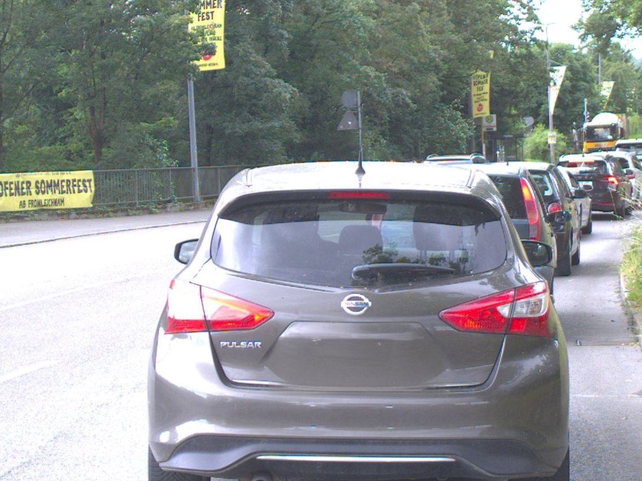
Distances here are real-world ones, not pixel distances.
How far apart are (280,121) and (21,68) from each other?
14.8 metres

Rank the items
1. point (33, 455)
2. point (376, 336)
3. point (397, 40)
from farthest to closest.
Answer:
1. point (397, 40)
2. point (33, 455)
3. point (376, 336)

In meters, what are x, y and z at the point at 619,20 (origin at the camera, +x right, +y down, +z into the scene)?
(11.40, -8.36, 74.17)

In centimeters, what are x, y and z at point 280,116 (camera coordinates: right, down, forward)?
(-139, -418, 6524)

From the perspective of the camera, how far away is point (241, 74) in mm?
60501

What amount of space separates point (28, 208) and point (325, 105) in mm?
21260

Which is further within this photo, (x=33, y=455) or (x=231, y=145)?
(x=231, y=145)

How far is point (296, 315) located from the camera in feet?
25.2

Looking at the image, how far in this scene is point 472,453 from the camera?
7511mm

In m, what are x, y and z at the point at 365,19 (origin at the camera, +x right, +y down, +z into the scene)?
(1.50, -7.46, 65.66)

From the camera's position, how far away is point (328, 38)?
66.9 meters

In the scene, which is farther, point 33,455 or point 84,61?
point 84,61

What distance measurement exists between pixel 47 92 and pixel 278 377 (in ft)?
173

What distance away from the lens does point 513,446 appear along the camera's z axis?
7.52 meters

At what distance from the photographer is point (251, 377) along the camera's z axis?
7.66 meters

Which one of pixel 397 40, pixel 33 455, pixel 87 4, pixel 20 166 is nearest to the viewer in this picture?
pixel 33 455

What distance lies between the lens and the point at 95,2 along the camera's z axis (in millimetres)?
51197

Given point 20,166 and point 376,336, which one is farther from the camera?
point 20,166

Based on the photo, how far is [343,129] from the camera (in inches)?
2910

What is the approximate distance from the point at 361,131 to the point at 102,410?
63452mm

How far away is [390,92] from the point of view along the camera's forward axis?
236 feet

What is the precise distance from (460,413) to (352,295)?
2.10ft

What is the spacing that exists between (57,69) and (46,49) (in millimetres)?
8271
